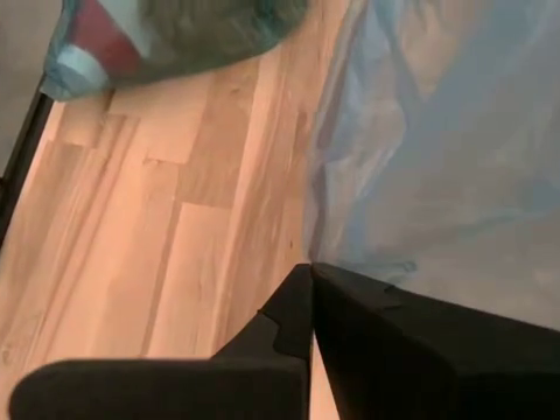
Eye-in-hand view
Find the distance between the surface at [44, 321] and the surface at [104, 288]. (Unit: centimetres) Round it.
Approx. 5 centimetres

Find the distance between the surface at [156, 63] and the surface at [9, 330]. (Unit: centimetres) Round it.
Approx. 25 centimetres

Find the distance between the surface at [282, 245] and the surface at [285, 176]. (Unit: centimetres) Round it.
Approx. 6 centimetres

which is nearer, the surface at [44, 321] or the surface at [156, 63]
The surface at [44, 321]

